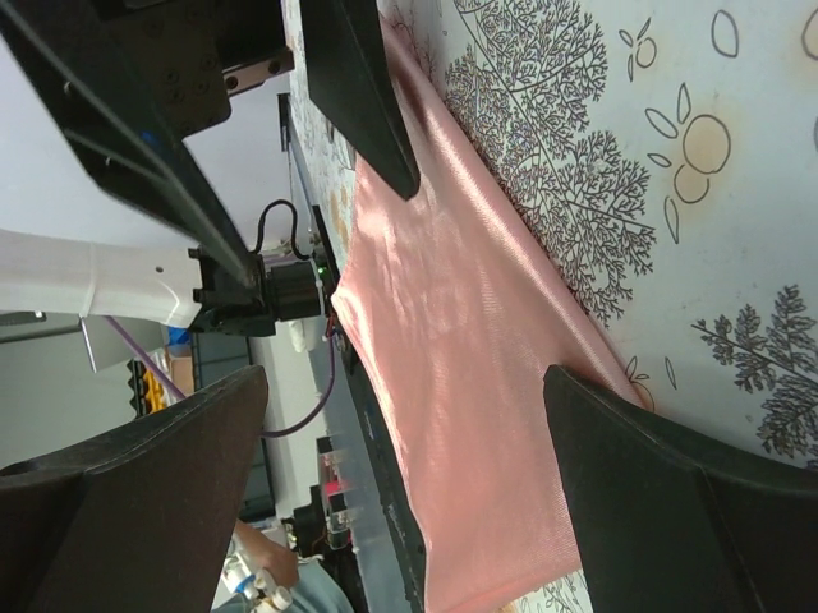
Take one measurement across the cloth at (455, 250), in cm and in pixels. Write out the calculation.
True size ≈ 23.5 cm
Endpoints: (388, 26), (554, 577)
Size in the image = √((554 - 388)² + (577 - 26)²) = 575 px
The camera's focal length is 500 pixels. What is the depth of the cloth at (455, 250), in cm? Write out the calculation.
Depth = focal length · true size / size in the image = 500 · 23.5 / 575 = 20.4 cm
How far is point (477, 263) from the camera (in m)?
0.185
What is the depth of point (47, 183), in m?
0.688
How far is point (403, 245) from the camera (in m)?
0.269
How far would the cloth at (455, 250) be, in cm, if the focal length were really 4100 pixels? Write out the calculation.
Depth = focal length · true size / size in the image = 4100 · 23.5 / 575 = 167.6 cm
